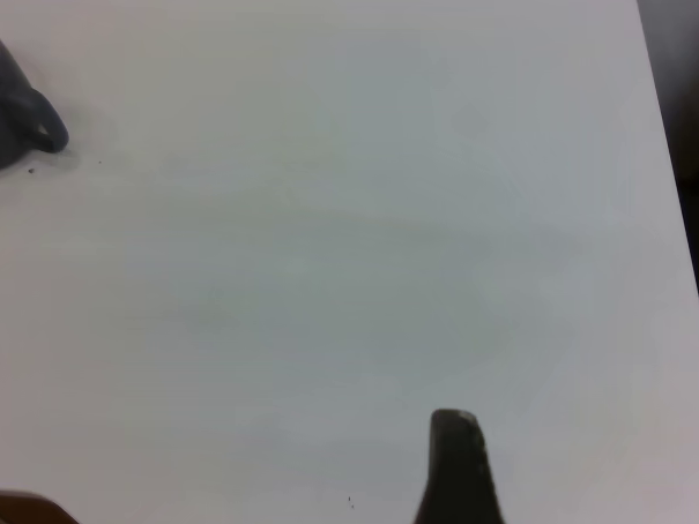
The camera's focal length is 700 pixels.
- depth at pixel (x=589, y=405): 48.4 cm
- depth at the grey cup at pixel (x=1, y=110): 50.8 cm
- straight-line distance pixel (x=357, y=5) to the grey cup at pixel (x=1, y=110): 33.0 cm
- pixel (x=181, y=444) distance from lens: 45.7 cm
- camera-to-pixel (x=663, y=31) distance: 84.4 cm
- pixel (x=5, y=117) → pixel (x=470, y=477) length: 51.2 cm
- more distant: pixel (x=5, y=117) or pixel (x=357, y=5): Pixel (x=357, y=5)
